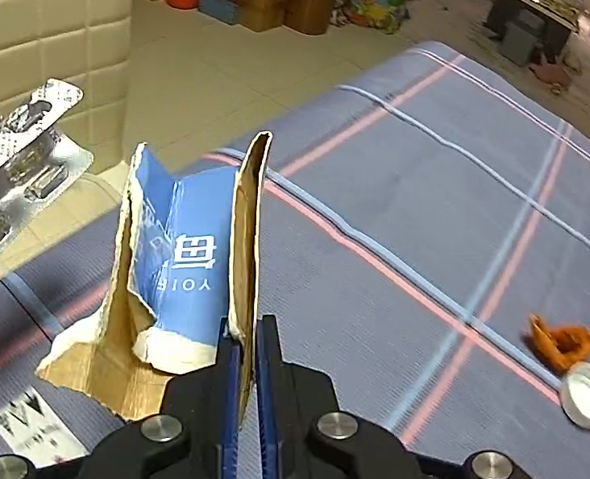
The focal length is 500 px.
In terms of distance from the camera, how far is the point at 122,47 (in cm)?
58.4

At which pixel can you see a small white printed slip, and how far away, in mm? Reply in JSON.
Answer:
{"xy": [32, 423], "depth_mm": 184}

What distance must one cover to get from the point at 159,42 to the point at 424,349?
200.3 centimetres

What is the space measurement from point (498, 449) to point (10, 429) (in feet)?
0.78

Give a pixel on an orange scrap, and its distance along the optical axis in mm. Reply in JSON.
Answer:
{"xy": [560, 342], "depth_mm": 284}

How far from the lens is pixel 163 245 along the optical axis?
13.5 cm

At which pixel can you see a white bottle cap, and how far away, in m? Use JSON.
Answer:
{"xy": [586, 393], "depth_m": 0.260}

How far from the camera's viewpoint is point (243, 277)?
0.12 metres

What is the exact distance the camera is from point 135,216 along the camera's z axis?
12.8 centimetres

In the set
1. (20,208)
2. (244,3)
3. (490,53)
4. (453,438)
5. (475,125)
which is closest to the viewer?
(20,208)

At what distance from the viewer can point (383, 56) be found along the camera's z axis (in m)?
2.35

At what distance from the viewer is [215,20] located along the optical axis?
2191 mm

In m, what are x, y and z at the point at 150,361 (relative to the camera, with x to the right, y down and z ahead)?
(-0.035, 0.030, 0.115)

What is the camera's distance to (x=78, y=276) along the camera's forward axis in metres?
0.24

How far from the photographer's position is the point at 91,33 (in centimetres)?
53.4

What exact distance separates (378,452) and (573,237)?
375 millimetres

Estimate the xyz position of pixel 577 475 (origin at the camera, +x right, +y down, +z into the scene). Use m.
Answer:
(0.165, 0.137, 0.228)

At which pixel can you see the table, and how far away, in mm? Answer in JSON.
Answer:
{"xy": [407, 222], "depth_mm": 332}

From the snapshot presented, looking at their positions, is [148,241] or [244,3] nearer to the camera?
[148,241]

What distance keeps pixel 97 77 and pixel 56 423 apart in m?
0.52

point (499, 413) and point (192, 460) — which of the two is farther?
point (499, 413)
